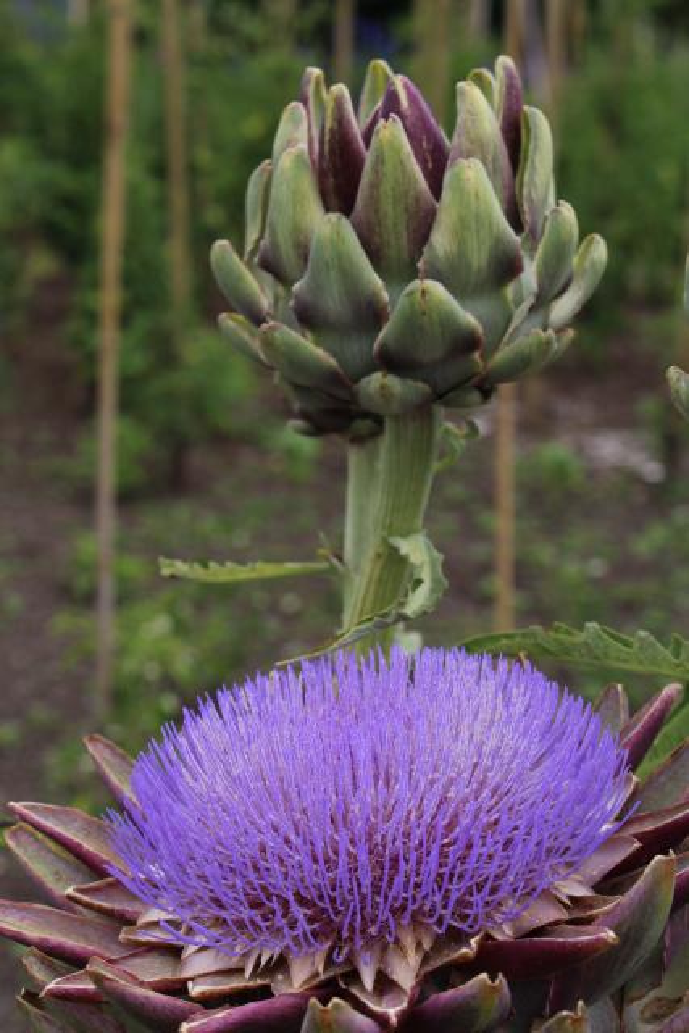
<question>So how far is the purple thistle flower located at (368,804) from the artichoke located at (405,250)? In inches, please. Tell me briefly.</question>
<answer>5.9 inches</answer>
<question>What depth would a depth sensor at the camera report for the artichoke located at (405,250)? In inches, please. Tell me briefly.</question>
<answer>Maybe 23.8 inches.</answer>
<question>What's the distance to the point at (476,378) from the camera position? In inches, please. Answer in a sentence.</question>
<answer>The point at (476,378) sits about 24.4 inches away.</answer>
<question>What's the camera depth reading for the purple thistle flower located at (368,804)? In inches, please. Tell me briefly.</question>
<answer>Roughly 21.6 inches from the viewpoint.</answer>
